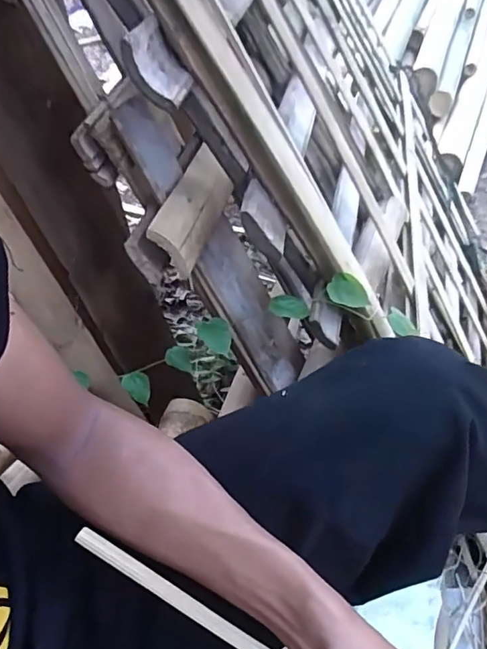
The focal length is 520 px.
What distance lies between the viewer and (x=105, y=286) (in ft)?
2.267

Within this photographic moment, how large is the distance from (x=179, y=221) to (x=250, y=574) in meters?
0.299

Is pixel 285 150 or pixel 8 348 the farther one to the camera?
pixel 285 150

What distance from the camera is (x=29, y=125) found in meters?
0.568

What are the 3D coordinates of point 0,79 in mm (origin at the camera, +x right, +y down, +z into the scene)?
(-212, -203, 549)

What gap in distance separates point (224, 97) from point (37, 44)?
8.25 inches

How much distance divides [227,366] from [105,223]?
588 mm

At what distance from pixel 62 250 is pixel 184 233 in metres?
0.218

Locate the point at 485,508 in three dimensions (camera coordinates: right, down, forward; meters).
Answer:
(0.222, 0.169, 0.432)

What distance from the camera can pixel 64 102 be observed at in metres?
0.597

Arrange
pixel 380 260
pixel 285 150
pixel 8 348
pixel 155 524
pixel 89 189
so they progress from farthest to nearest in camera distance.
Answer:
pixel 380 260 → pixel 89 189 → pixel 285 150 → pixel 155 524 → pixel 8 348

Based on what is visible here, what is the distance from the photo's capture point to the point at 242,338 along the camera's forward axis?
56.1 centimetres

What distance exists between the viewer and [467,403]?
34.2cm

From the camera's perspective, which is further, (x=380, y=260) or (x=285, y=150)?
(x=380, y=260)

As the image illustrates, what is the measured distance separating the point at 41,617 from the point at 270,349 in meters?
0.353

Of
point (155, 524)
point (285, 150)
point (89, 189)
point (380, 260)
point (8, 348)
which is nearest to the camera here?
point (8, 348)

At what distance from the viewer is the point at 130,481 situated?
0.336m

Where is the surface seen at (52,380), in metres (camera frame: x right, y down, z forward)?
(-0.113, 0.039, 0.322)

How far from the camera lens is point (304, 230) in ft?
1.681

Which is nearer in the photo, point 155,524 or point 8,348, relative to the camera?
point 8,348

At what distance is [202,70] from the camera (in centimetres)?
46.2

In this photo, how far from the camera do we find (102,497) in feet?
1.119

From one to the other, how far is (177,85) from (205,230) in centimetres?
12.1
